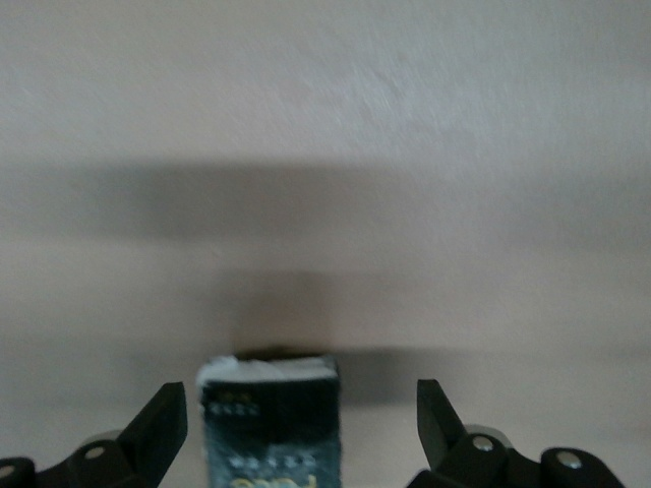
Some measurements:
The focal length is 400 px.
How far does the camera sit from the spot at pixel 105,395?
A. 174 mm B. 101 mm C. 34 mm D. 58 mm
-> A. 174 mm
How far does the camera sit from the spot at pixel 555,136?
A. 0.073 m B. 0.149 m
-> B. 0.149 m
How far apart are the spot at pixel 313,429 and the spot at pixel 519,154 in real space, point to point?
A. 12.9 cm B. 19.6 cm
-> A. 12.9 cm
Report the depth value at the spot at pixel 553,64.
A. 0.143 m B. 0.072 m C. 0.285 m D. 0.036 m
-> A. 0.143 m
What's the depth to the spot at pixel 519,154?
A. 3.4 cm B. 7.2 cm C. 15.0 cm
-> C. 15.0 cm
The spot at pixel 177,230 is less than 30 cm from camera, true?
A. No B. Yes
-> B. Yes
